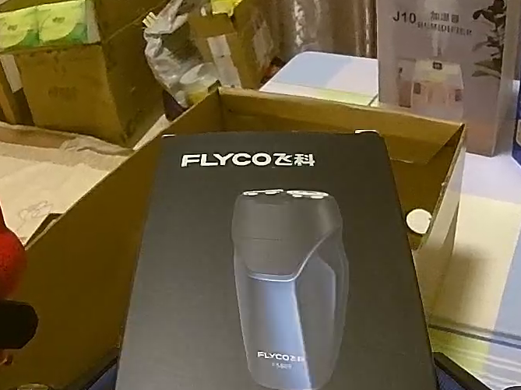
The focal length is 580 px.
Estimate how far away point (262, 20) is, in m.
1.268
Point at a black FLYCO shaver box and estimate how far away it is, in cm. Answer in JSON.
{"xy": [276, 367], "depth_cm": 12.1}
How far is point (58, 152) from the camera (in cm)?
124.4
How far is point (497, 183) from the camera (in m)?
0.556
